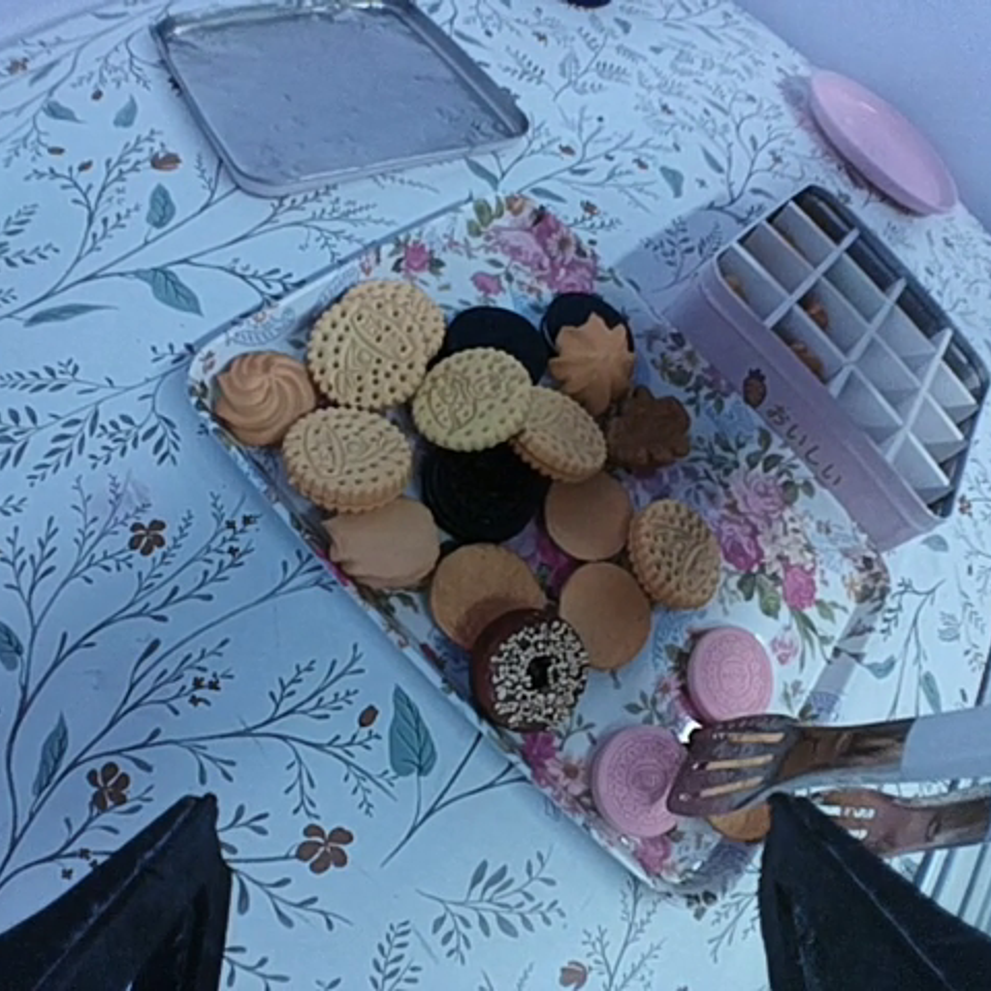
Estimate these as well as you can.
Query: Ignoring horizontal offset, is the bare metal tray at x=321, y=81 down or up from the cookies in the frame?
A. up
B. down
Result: A. up
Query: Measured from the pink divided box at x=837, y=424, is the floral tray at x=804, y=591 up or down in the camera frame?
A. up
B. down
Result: B. down
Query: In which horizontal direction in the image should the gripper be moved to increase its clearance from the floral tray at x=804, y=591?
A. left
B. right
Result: A. left
